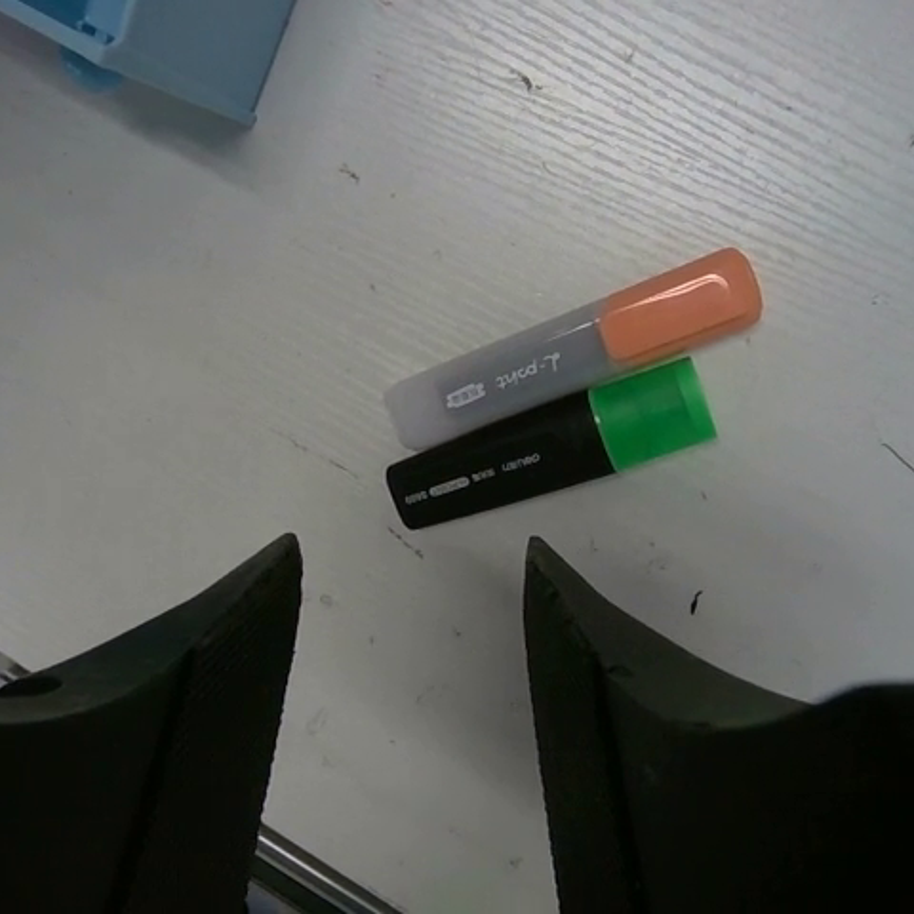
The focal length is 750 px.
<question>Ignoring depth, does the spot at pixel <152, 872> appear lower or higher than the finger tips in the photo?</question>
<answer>In the photo, the spot at pixel <152, 872> appears lower than the finger tips.</answer>
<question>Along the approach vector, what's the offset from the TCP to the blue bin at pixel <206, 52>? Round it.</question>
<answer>Estimated 0.14 m.</answer>
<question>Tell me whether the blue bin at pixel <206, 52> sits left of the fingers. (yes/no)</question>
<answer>Yes</answer>
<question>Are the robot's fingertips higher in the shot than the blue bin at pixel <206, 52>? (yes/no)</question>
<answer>No.</answer>
